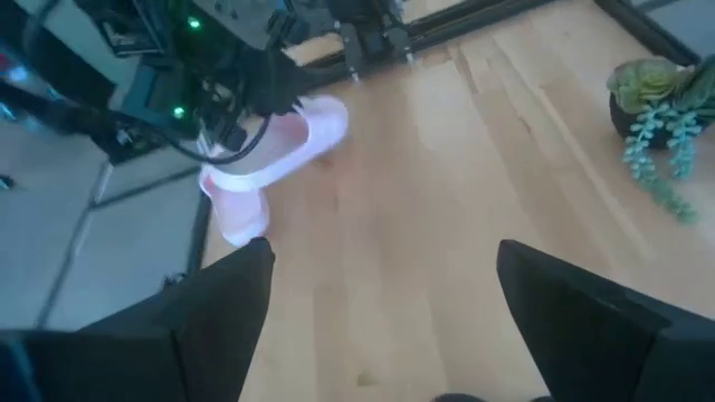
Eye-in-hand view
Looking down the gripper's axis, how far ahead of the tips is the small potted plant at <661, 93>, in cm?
28.8
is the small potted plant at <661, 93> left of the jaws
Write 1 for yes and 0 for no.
0
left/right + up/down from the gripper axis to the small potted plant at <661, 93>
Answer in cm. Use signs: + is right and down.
(30.4, -2.8)
